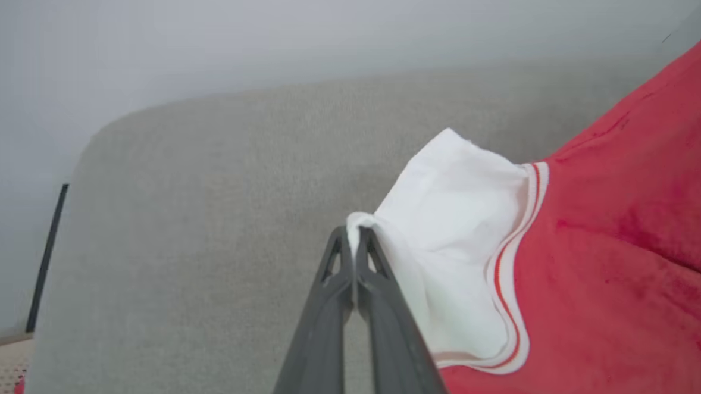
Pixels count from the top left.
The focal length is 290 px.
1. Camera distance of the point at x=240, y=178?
12.0 inches
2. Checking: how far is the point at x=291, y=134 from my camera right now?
12.7 inches
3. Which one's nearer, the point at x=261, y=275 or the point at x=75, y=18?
the point at x=261, y=275
